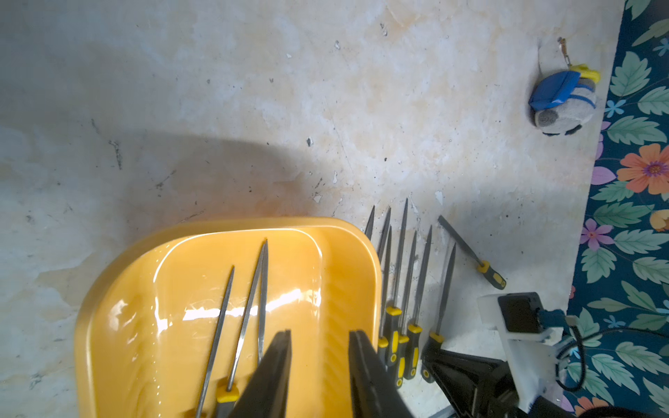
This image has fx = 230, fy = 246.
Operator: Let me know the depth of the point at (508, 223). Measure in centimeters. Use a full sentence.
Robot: The z-distance from the camera to the point at (508, 223) is 35.8 cm.
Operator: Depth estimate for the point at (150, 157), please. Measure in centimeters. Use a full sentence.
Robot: From the viewpoint of this photo, the point at (150, 157) is 15.7 cm away.
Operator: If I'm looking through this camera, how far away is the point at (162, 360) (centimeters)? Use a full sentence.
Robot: Looking through the camera, the point at (162, 360) is about 17.1 cm away.
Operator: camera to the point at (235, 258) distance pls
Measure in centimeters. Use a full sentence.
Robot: Measured from the camera, the point at (235, 258) is 18.6 cm away.
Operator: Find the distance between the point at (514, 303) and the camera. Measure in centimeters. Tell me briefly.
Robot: The camera depth at the point at (514, 303) is 21.7 cm.
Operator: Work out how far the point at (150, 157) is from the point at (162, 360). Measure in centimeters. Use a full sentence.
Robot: The vector from the point at (150, 157) to the point at (162, 360) has a length of 13.7 cm.
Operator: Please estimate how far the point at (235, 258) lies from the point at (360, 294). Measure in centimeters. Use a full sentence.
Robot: Measured point to point, the point at (235, 258) and the point at (360, 294) are 10.2 cm apart.
